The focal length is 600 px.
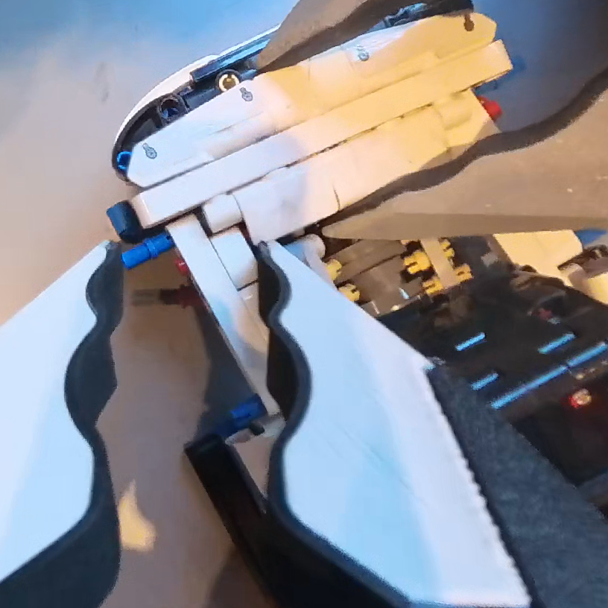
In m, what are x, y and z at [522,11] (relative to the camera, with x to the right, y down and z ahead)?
(0.067, -0.095, 0.212)

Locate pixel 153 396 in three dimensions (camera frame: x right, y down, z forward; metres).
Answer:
(-0.050, 0.029, 0.187)

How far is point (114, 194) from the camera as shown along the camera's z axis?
187 millimetres

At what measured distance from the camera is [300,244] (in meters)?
0.161

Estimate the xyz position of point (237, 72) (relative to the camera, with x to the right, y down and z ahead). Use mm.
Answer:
(-19, -60, 155)

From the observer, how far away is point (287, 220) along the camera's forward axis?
6.01 inches

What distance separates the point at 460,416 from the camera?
93 millimetres

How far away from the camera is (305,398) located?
0.305 ft

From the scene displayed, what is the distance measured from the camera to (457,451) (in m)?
0.086

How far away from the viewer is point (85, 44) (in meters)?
0.186

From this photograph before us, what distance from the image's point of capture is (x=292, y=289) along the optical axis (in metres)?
0.118

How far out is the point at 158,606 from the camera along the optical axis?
0.608ft
